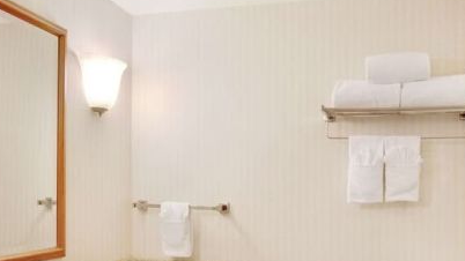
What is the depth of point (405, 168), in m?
1.878
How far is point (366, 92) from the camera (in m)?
1.815
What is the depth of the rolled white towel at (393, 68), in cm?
177.5
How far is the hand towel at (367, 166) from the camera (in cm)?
189.5
